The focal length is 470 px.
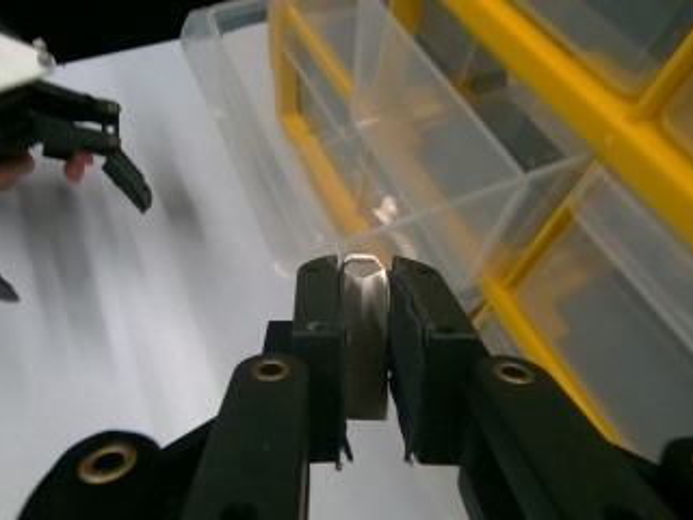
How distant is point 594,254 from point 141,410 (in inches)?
10.35

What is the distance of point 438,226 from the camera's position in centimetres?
14.3

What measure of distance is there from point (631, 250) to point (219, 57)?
0.151m

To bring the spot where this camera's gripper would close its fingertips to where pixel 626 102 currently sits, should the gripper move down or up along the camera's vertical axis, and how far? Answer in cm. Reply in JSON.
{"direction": "up", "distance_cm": 5.1}

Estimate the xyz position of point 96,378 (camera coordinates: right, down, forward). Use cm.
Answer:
(-16.2, 7.6, 29.3)

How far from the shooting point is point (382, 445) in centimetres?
29.2

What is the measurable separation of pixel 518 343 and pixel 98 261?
291 mm

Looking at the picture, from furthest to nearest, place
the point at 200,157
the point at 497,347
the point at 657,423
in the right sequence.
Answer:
the point at 200,157, the point at 497,347, the point at 657,423

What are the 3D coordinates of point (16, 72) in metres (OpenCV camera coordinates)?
(-0.159, -0.091, 0.216)

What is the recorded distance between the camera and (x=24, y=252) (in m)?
0.334

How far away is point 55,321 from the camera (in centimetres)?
31.0

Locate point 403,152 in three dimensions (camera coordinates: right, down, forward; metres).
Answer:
(0.026, -0.050, 0.221)

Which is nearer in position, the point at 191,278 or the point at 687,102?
the point at 687,102

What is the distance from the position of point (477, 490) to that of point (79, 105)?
0.311 m

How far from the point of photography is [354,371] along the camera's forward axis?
88mm

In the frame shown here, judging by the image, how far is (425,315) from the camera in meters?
0.077

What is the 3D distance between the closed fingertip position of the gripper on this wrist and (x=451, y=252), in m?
0.063

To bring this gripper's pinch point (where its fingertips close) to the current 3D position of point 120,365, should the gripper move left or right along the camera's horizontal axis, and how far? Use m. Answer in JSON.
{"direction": "left", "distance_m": 0.150}

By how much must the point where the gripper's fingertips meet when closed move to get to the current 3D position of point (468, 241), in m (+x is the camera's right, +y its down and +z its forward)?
(0.040, -0.013, 0.052)

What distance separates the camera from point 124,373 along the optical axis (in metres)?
0.297

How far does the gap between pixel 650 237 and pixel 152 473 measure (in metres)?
0.138

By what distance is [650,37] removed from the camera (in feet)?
0.417

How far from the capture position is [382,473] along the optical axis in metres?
0.283

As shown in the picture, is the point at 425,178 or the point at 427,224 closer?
the point at 427,224

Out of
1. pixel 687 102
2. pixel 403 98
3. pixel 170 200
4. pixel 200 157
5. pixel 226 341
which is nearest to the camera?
pixel 687 102

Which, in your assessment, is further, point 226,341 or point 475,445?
point 226,341

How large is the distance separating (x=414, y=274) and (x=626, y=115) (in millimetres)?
89
